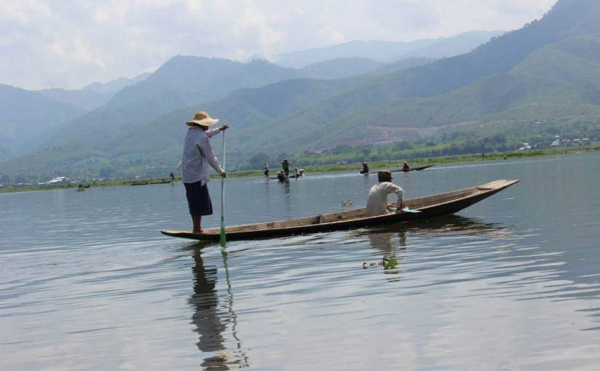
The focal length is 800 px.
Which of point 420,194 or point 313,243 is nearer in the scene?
point 313,243

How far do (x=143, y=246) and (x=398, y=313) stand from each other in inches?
569

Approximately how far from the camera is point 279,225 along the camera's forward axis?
24.9 m

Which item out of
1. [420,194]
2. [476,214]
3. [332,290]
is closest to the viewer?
[332,290]

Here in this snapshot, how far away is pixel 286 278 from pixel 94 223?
85.3ft

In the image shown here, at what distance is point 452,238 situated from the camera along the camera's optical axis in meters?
20.3

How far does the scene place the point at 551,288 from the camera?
12.5 metres

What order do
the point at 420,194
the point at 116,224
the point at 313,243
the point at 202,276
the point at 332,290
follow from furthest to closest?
the point at 420,194
the point at 116,224
the point at 313,243
the point at 202,276
the point at 332,290

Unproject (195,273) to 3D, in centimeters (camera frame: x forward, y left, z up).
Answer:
(1748, 230, -194)

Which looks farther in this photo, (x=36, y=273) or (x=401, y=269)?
(x=36, y=273)

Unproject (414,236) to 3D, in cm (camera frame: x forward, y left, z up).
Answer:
(2127, -304, -137)

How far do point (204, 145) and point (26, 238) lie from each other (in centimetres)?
1499

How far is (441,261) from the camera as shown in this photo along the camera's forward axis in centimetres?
1625

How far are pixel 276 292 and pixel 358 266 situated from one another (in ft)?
9.25

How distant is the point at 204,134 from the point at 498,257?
8568 millimetres

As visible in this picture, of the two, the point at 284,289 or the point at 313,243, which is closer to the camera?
the point at 284,289

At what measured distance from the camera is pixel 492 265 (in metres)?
15.3

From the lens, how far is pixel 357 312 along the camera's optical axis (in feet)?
38.4

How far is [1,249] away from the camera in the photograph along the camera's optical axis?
28.3 meters

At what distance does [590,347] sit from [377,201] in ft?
48.8

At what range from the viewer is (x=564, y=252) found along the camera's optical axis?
16.6 m

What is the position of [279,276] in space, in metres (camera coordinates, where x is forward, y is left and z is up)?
(15.94, 0.41, -1.82)

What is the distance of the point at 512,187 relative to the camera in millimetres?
45625
